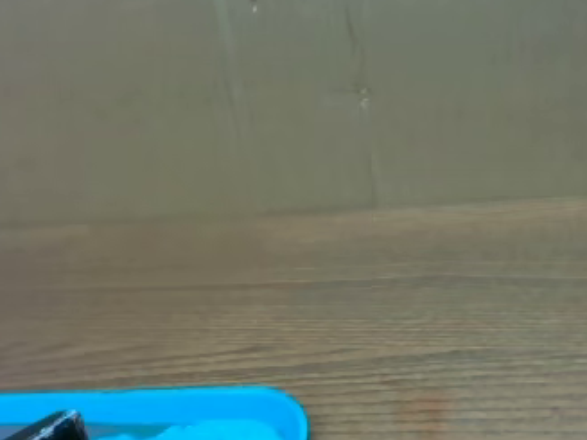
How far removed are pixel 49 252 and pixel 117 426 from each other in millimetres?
387

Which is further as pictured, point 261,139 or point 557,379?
point 261,139

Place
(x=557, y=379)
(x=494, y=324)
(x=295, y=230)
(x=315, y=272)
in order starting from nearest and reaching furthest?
(x=557, y=379) < (x=494, y=324) < (x=315, y=272) < (x=295, y=230)

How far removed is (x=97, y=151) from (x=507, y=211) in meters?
0.499

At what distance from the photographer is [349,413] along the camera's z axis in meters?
0.364

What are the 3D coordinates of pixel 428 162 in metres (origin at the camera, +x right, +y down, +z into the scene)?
(0.146, -0.062, 0.615)

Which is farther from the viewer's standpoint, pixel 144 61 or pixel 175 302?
pixel 144 61

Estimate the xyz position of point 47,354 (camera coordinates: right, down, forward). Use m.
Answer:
(-0.204, 0.113, 0.515)

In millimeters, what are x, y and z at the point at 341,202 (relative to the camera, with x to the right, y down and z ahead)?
(58, -20, 668)

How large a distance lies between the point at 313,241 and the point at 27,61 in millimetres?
420

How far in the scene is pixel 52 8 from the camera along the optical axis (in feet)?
2.293

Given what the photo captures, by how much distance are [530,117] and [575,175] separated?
7.6 centimetres

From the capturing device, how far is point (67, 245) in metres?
0.746

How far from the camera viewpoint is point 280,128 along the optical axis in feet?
2.162

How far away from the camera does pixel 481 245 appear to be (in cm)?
52.5

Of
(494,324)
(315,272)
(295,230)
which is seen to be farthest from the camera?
(295,230)

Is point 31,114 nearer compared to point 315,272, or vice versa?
point 315,272

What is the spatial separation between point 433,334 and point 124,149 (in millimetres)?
478

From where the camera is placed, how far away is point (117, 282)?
61.7 cm

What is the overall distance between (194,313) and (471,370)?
25.4cm

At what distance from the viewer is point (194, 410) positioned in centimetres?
39.0

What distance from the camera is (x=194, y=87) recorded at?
0.676 metres

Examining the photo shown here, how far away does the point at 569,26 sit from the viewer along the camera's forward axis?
0.516 metres
